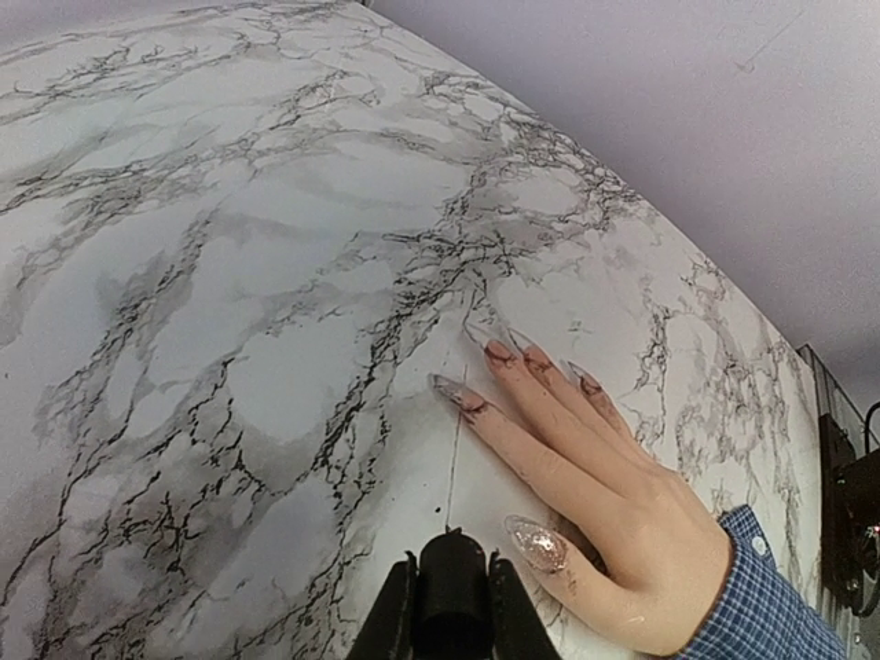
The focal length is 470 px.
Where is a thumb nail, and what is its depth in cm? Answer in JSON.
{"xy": [539, 543], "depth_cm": 13.8}
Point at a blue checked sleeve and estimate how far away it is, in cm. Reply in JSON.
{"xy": [762, 619], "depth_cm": 14.0}
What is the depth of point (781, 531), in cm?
23.7
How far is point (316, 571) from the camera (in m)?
0.133
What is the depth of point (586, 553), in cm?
17.7
